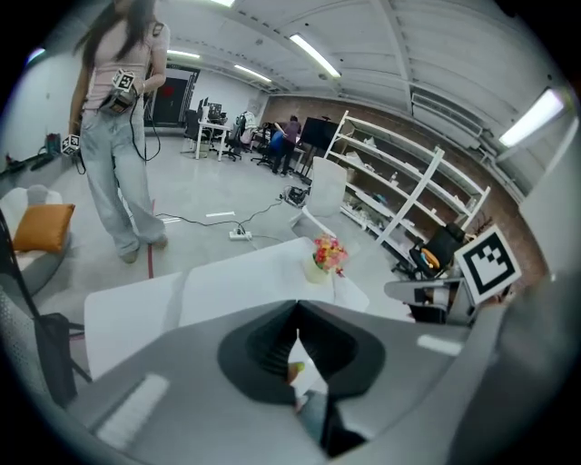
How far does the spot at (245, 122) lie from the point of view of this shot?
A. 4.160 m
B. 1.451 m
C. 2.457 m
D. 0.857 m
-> C.
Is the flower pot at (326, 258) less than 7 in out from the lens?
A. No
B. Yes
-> A.
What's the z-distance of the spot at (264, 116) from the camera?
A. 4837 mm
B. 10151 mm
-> A.
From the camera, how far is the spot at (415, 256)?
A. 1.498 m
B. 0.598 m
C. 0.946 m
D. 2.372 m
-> A.
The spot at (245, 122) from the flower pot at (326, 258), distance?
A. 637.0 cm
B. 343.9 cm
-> B.
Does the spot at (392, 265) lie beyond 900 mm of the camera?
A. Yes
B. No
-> A.
